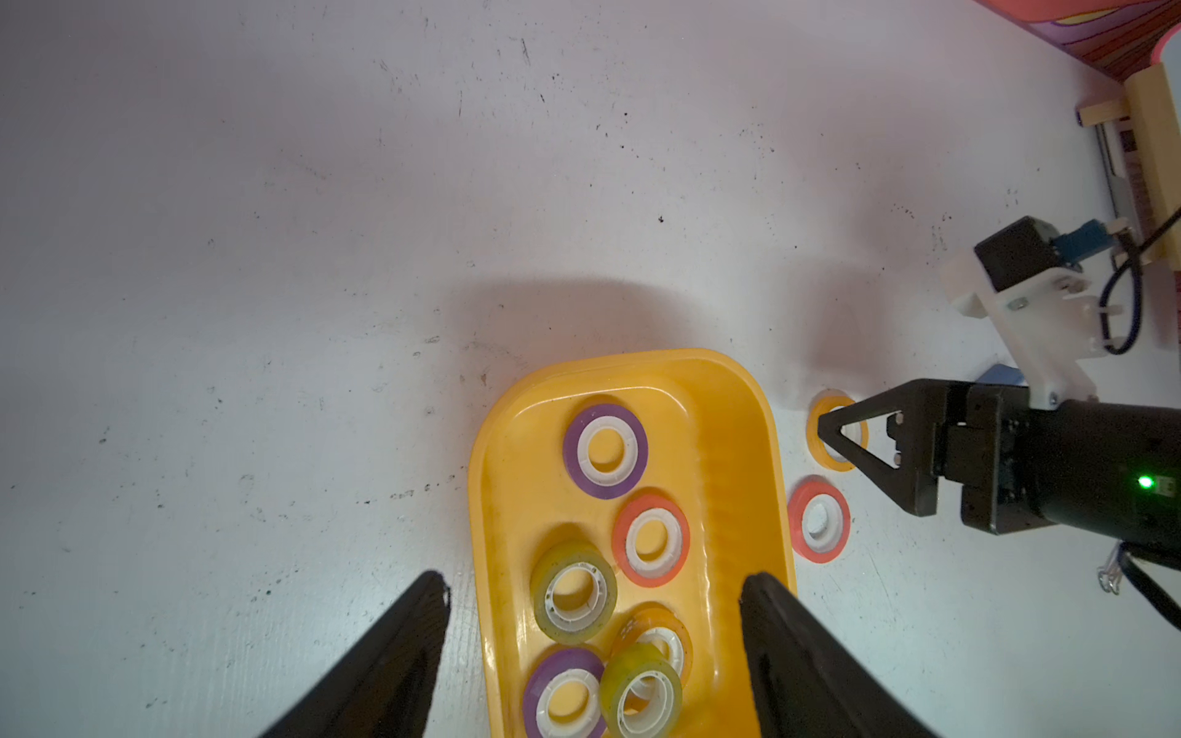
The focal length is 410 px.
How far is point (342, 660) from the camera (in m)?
0.068
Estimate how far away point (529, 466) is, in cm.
24.9
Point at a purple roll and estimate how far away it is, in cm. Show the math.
Pixel: (604, 485)
Opposite edges: (585, 491), (626, 409)
Apparent size = √((626 − 585)² + (491 − 409)²) = 92 px
Real size ≈ 5.4 cm
Depth = focal length × real size / apparent size = 410 × 5.4 / 92 = 24.1 cm
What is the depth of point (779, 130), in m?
0.325
